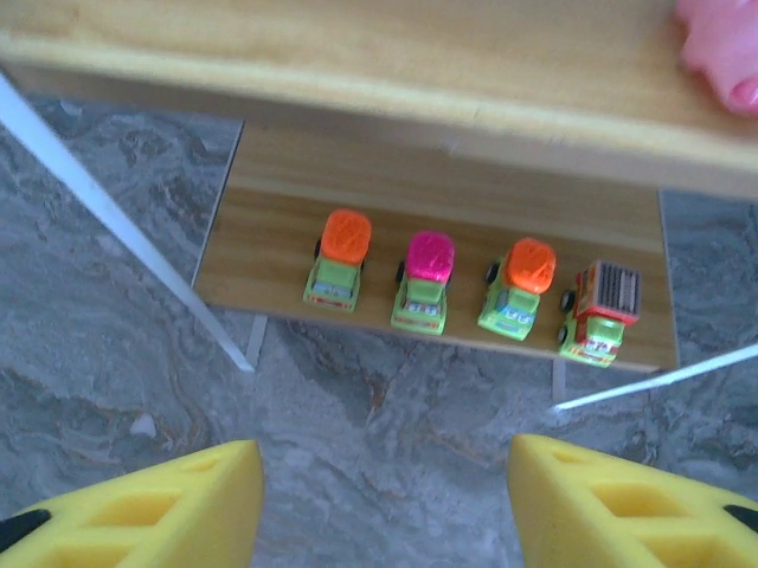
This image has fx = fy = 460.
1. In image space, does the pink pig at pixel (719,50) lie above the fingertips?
yes
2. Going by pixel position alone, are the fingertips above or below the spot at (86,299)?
below
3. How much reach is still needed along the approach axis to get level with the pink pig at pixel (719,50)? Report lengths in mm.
roughly 54 mm
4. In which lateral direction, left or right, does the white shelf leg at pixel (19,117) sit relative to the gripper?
left
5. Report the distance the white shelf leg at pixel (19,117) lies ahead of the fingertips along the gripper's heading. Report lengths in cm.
roughly 5.9 cm
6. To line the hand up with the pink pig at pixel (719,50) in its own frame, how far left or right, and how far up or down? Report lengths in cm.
right by 8.0 cm, up by 7.6 cm
